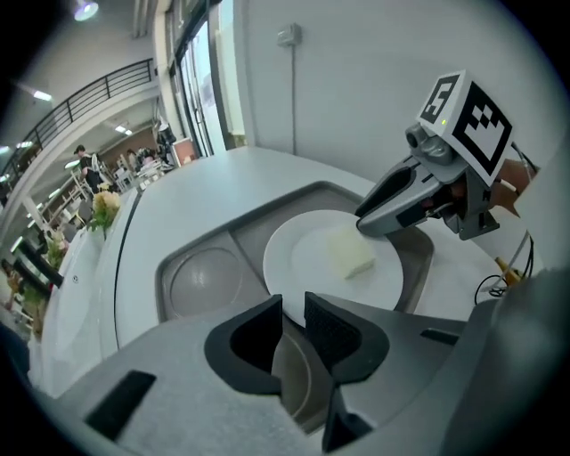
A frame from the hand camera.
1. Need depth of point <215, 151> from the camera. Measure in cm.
About 195.4 cm
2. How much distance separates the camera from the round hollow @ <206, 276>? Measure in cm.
About 14.2 cm
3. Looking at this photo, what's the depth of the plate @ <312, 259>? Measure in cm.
About 14.4 cm
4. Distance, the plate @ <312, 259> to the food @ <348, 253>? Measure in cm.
About 4.1 cm
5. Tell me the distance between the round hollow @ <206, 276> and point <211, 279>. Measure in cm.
About 0.9 cm
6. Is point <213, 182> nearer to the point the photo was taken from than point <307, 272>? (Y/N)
N
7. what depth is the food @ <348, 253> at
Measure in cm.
About 13.9 cm
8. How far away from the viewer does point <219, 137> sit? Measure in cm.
About 159.6 cm
